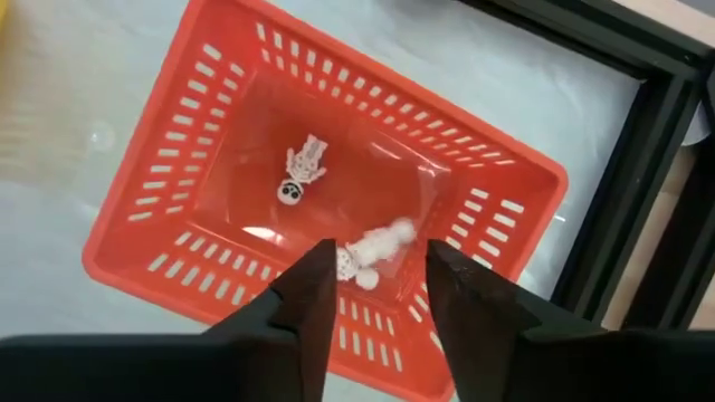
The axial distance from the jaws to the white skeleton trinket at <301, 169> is seven centimetres.
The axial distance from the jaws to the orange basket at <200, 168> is seven centimetres.
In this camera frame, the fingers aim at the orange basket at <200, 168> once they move up.
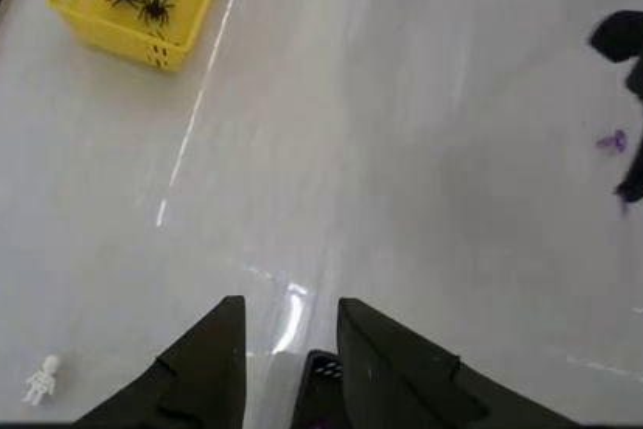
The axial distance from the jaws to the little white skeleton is twenty centimetres.
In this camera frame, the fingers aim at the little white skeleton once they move down.
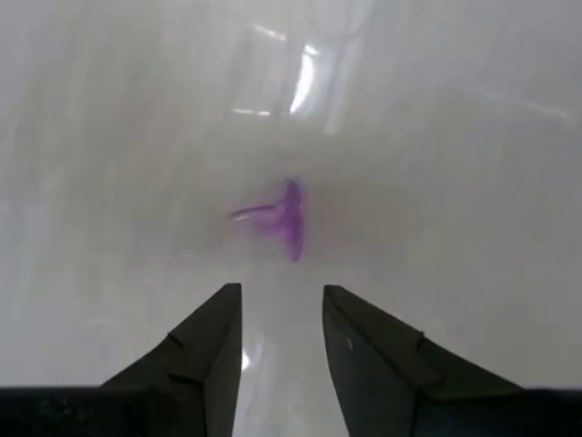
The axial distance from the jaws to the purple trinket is two centimetres.
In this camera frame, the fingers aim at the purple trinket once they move up.
